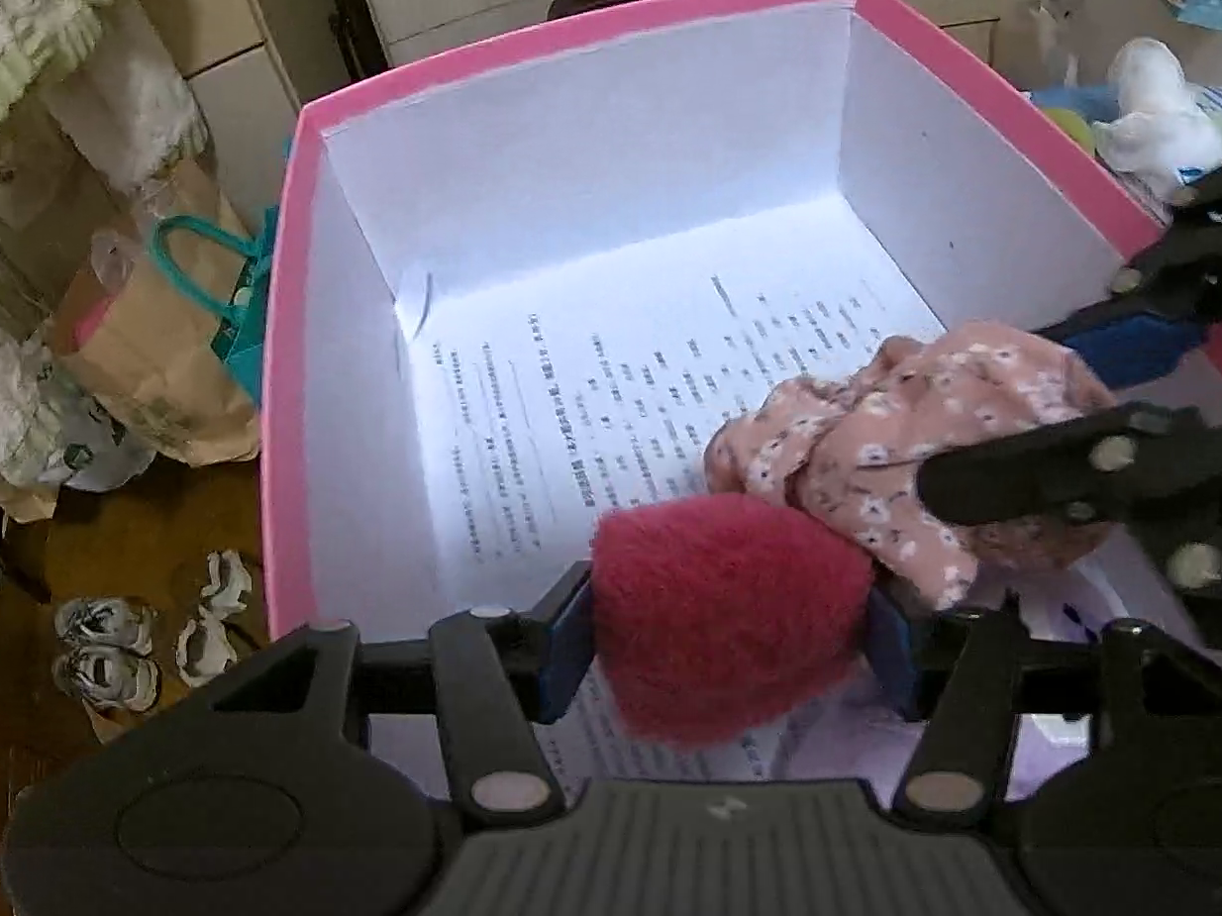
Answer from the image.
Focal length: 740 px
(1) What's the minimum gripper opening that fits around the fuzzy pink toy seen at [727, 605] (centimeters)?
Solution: 4.7 centimeters
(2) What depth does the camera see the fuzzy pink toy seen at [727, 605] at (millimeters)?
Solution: 120 millimeters
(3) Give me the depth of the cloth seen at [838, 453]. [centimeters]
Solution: 13.5 centimeters
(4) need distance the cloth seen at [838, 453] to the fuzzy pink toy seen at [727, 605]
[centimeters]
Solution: 3.5 centimeters
